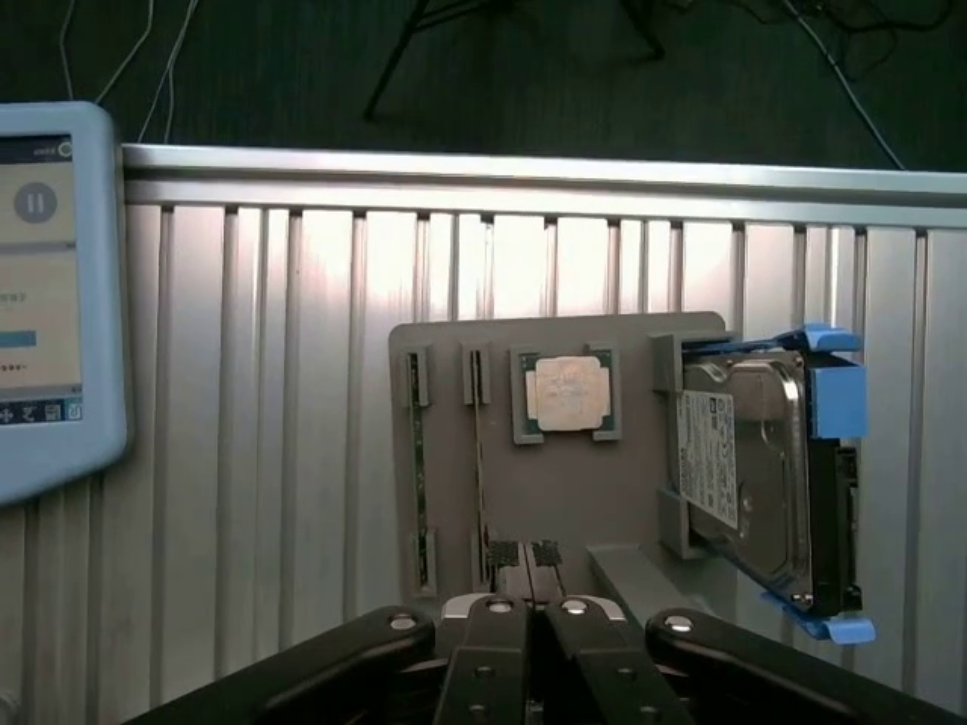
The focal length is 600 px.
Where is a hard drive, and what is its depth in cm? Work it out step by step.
Pixel: (766, 487)
Opposite edges: (762, 353), (773, 593)
Size in pixels = sqrt((773 - 762)**2 + (593 - 353)**2) = 240 px
Real size ~ 9.9 cm
Depth = focal length * real size / size in pixels = 600 * 9.9 / 240 = 24.8 cm
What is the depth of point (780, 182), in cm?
37.5
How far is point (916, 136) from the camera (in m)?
1.242
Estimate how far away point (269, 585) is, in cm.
36.9
